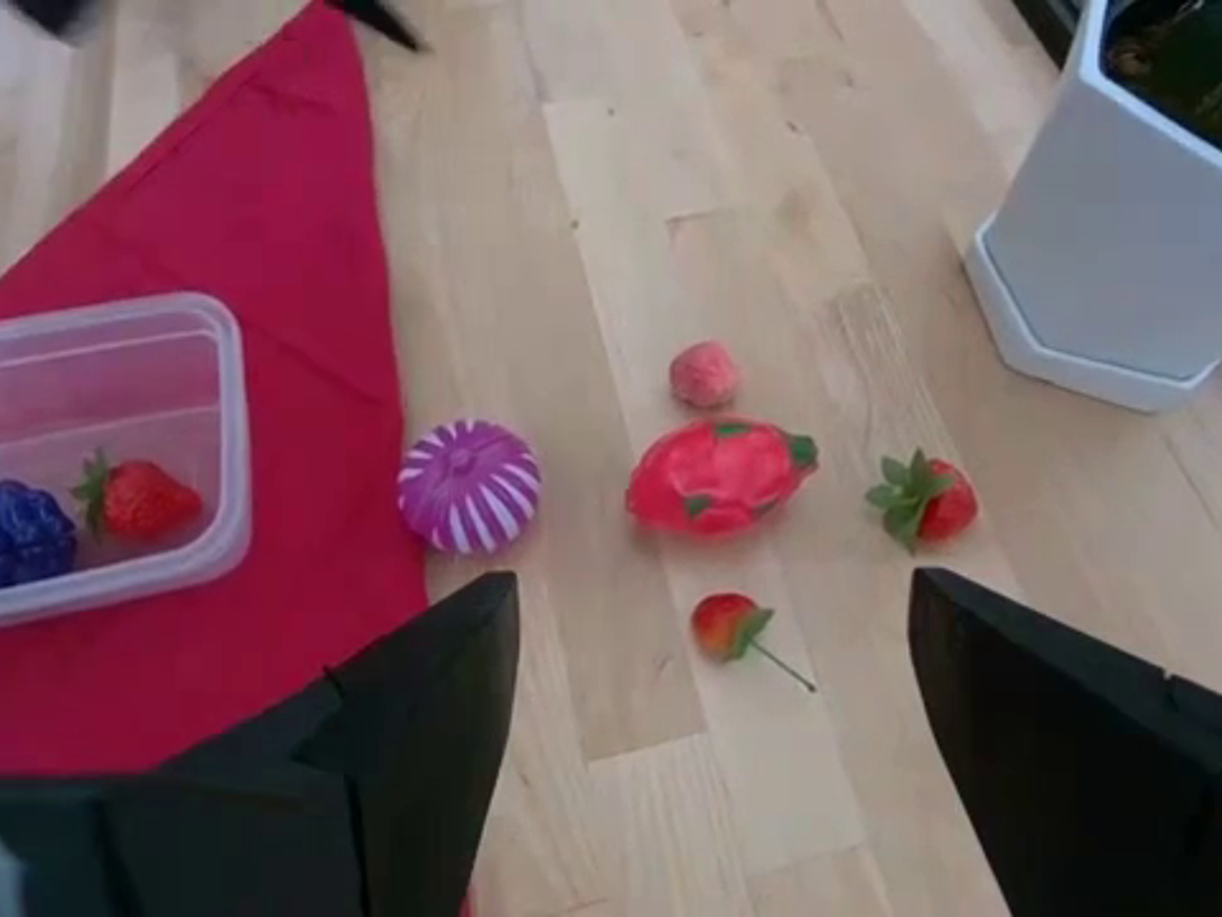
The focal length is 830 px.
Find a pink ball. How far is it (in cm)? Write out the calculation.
Pixel: (703, 375)
Endpoints: (670, 376), (739, 376)
Span in pixels = 739 − 670 = 69 px
Physical span ≈ 3.0 cm
Depth = focal length × physical span ÷ span in pixels = 830 × 3.0 ÷ 69 = 36.1 cm
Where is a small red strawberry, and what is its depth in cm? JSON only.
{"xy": [136, 497], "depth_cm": 32.0}
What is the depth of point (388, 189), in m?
0.431
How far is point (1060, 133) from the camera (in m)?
0.302
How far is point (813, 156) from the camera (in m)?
0.446
